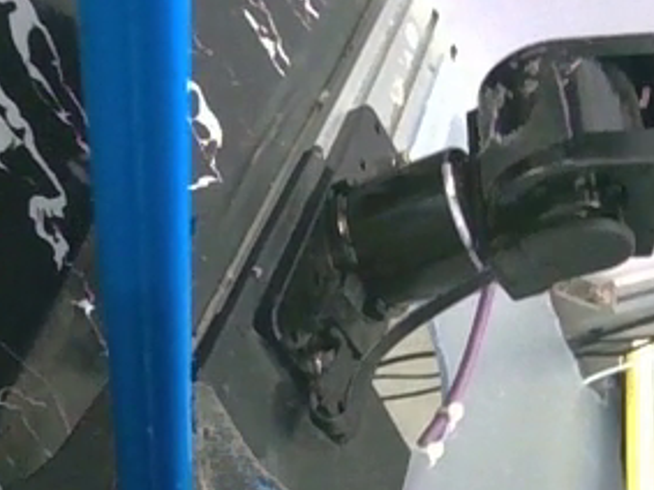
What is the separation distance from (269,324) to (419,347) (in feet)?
0.51

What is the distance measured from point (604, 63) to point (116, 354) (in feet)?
1.22

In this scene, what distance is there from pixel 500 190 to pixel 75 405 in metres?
0.19

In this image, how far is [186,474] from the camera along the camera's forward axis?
0.254 feet

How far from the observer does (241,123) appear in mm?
434

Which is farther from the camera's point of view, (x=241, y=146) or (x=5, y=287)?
(x=241, y=146)

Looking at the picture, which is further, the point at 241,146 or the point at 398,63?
the point at 398,63

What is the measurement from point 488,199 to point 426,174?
1.53 inches

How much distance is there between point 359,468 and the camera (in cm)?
42.9

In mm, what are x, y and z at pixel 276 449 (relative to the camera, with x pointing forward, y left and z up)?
(376, 20, -77)

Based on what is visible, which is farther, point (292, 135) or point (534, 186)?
point (292, 135)

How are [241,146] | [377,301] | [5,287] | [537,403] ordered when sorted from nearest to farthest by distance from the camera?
[5,287] → [241,146] → [377,301] → [537,403]

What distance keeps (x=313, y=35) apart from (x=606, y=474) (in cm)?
40.6

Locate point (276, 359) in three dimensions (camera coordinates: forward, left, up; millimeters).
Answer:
(398, 21, -46)

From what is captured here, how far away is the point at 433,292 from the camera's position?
455 millimetres

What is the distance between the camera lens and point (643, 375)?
0.84 metres

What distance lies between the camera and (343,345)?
0.43m

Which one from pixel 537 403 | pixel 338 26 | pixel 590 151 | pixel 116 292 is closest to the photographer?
pixel 116 292

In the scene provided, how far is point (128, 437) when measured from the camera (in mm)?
74

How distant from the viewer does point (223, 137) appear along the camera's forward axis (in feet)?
1.37

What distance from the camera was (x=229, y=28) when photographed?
0.45 m

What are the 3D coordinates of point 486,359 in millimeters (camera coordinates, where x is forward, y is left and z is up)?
(607, -91, -68)

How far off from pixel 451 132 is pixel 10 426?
47.2cm
